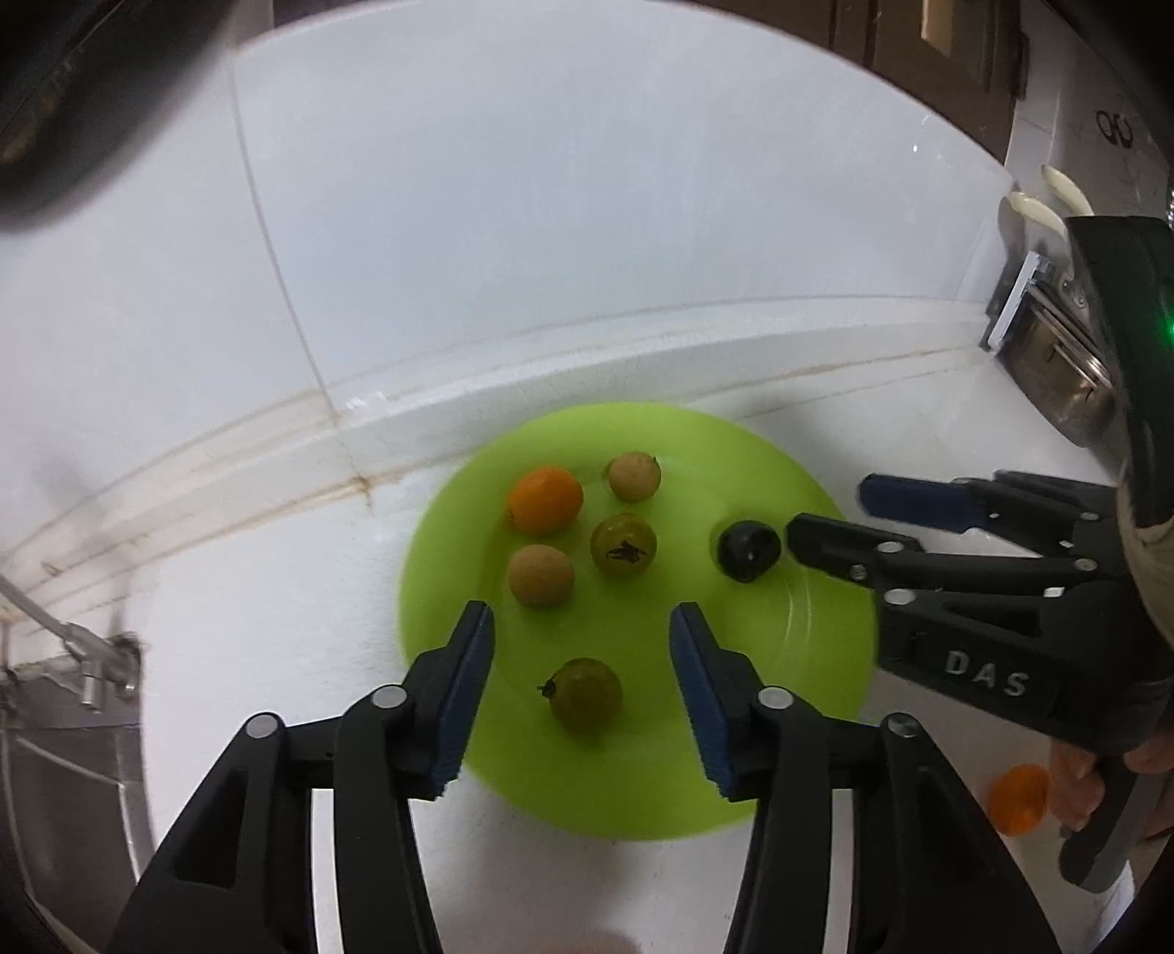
[request] Scanning the photo from the right edge inward, does the dark fruit located at (748, 544) show up later than the orange fruit located at (544, 501)?
[reply] no
[request] Tap the orange fruit located at (544, 501) on its left side, camera view. Does the orange fruit located at (544, 501) end up farther or closer, relative to the dark fruit located at (748, 544)?
[reply] closer
